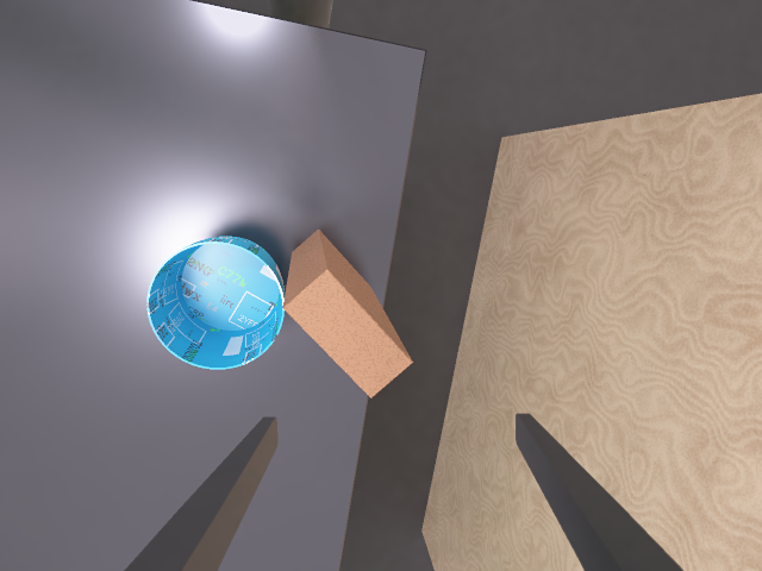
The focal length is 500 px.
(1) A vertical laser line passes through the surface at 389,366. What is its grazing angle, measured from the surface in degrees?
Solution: 90
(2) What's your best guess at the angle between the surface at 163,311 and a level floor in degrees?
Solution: 87
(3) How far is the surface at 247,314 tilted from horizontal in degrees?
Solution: 0
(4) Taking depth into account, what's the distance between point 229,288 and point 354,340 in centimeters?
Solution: 25.4
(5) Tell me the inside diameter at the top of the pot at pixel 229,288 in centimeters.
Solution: 11.6
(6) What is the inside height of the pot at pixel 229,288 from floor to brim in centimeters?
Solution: 9.0
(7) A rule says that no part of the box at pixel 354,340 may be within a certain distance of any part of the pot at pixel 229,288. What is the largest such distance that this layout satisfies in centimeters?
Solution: 1.4
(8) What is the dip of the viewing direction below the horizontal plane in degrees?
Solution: 75
